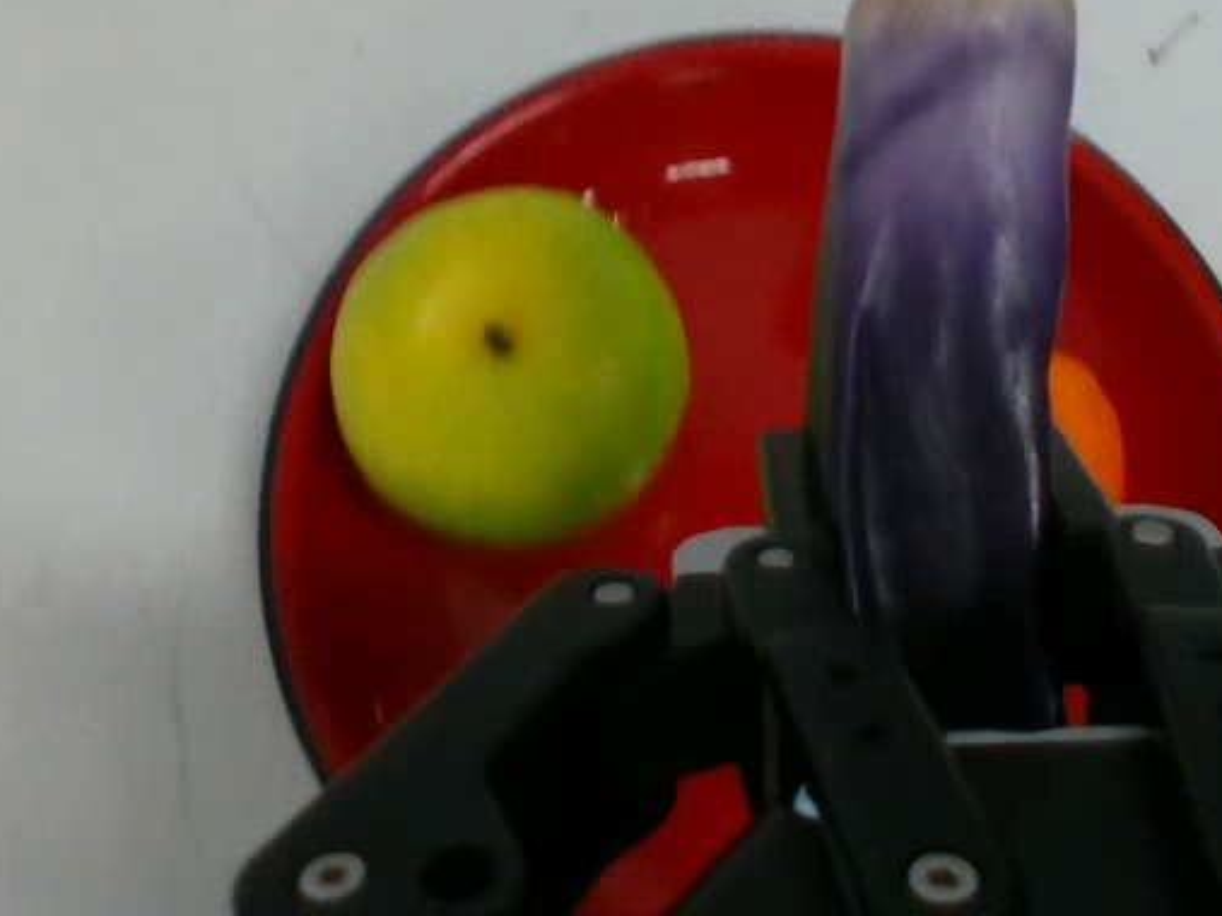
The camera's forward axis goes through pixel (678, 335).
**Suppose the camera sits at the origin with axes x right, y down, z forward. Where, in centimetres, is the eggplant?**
[2.8, -0.9, 15.3]

